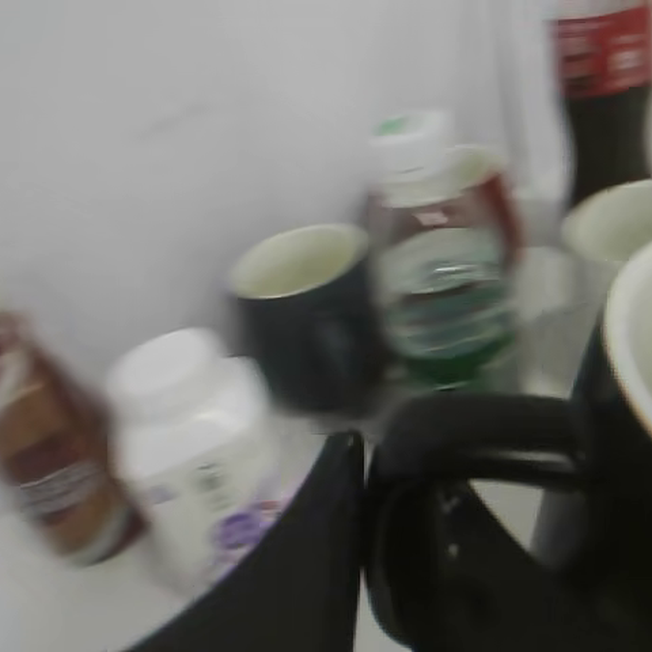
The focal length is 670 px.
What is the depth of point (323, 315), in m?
0.352
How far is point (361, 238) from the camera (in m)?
0.390
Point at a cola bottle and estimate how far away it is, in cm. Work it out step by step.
Position in the image: (605, 37)
Edge pixels: (564, 103), (649, 103)
Size in the image = 649 − 564 = 85 px
Physical size ≈ 5.0 cm
Depth = focal length × physical size / size in the image = 670 × 5.0 / 85 = 39.4 cm
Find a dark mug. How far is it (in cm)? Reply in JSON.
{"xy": [303, 319], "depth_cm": 35.4}
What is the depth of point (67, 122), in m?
0.360
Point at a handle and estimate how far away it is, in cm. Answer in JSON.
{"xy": [454, 587], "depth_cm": 7.2}
